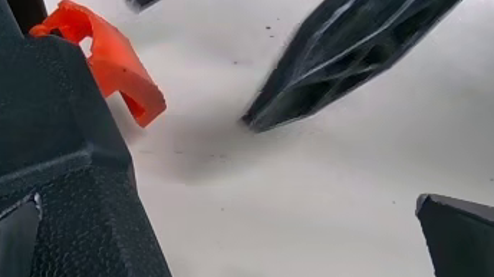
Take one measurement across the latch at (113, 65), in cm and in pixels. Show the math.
Actual span ≈ 4.4 cm
Opposite edges: (51, 13), (164, 108)
Span in pixels = √((164 - 51)² + (108 - 13)²) = 148 px
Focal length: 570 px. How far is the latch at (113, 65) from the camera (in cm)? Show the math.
Distance from the camera = focal length × actual span / span in pixels = 570 × 4.4 / 148 = 16.9 cm
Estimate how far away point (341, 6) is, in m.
0.131
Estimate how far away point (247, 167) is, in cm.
19.2
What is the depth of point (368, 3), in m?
0.131
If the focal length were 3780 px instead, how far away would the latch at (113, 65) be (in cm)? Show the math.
Distance from the camera = focal length × actual span / span in pixels = 3780 × 4.4 / 148 = 112.4 cm
